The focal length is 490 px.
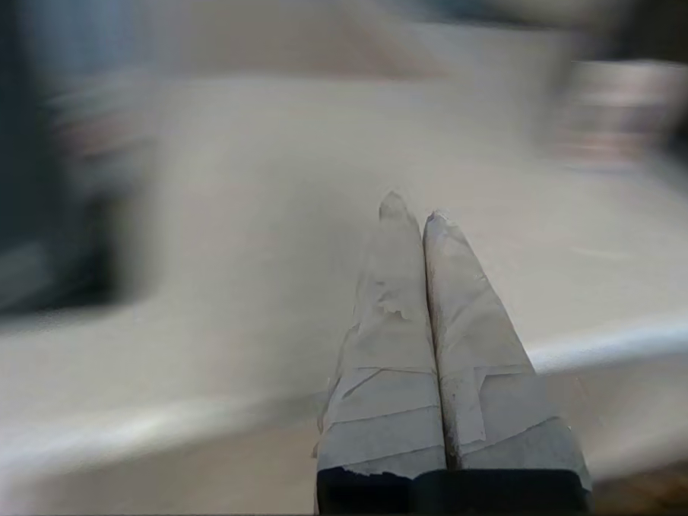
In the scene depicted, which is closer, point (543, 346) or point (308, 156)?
point (543, 346)

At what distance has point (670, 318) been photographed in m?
0.466

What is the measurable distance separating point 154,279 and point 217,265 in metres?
0.052

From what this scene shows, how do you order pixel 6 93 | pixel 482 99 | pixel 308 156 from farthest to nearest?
pixel 482 99, pixel 308 156, pixel 6 93

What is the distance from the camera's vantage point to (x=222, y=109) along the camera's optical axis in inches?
25.09

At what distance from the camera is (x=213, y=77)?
69.7cm

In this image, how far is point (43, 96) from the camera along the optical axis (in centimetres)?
33.0

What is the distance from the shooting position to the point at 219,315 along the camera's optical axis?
0.393 metres

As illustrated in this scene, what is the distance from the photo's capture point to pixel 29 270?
36.8 centimetres

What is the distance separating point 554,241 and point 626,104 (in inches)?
10.64

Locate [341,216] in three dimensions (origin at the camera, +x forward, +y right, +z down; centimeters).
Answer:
(51.0, -0.1, -4.3)

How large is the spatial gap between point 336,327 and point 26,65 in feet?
0.897

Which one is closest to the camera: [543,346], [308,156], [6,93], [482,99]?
[6,93]

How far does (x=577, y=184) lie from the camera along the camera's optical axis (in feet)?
2.079

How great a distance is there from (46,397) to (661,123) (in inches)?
31.43

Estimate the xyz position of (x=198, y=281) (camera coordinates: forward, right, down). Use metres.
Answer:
(0.414, -0.120, 0.020)

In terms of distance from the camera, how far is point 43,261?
374 millimetres

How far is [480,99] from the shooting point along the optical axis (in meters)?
0.778

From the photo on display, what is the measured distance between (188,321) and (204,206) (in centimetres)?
14.5

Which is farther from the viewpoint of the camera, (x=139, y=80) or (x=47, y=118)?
(x=139, y=80)

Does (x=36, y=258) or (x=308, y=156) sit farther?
(x=308, y=156)

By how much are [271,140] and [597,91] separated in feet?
1.437

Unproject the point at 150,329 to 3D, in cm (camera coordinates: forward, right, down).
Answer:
(37.3, -14.3, 5.3)
